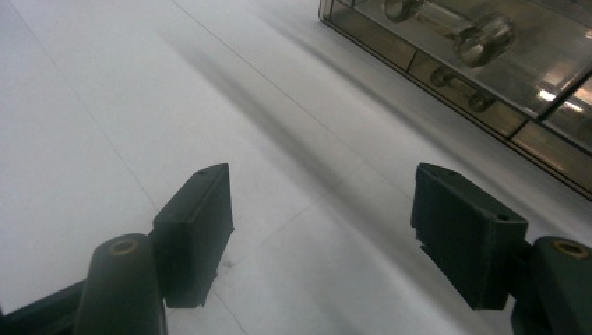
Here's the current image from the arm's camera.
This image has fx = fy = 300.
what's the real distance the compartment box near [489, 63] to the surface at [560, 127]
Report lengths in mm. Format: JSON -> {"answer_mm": 46}
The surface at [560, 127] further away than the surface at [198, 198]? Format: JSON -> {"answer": true}
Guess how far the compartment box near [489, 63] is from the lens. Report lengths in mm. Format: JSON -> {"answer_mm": 157}
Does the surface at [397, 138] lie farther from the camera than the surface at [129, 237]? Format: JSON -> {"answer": true}
